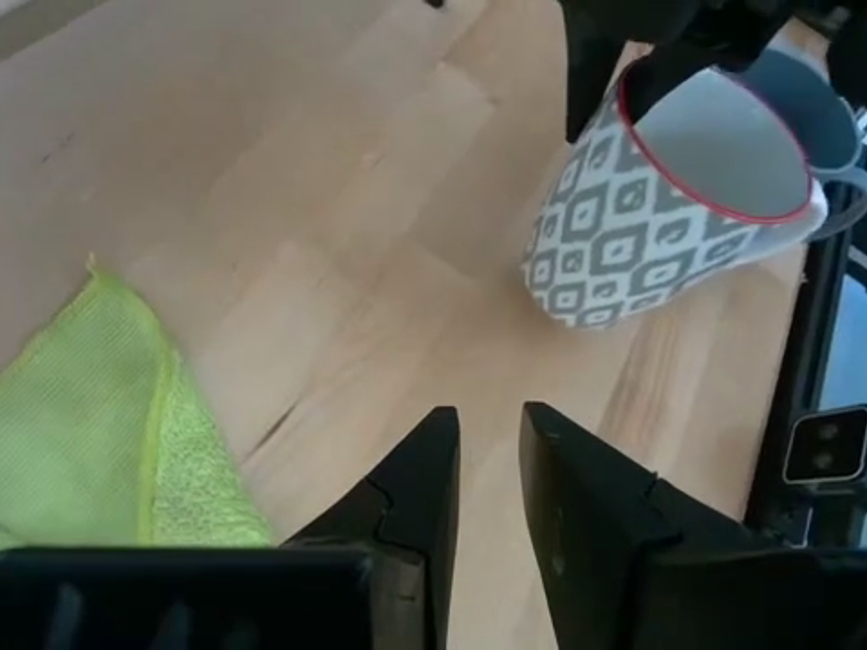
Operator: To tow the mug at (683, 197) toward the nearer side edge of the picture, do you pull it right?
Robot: yes
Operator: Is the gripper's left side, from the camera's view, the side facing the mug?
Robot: no
